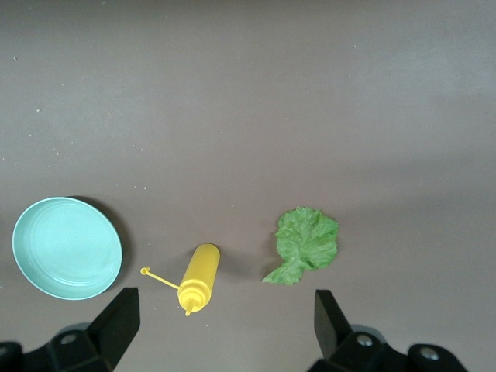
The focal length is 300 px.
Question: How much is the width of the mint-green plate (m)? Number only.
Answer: 0.197

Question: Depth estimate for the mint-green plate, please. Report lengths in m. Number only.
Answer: 0.556

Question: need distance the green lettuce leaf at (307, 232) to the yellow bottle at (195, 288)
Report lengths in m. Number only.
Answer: 0.225

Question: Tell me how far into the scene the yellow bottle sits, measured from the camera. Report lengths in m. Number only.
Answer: 0.411

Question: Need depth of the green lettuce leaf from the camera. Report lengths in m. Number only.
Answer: 0.538

